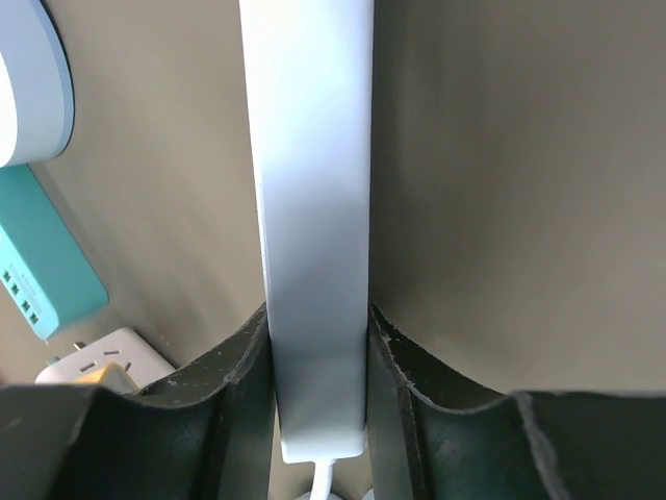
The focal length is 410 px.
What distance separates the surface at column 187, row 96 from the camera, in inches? around 6.4 in
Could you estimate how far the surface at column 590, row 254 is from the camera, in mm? around 107 mm
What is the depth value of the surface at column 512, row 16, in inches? around 3.9 in
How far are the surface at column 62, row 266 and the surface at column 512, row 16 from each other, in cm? around 26.3 cm
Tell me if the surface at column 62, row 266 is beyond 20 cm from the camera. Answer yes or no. yes
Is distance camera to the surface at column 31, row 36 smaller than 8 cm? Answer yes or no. no
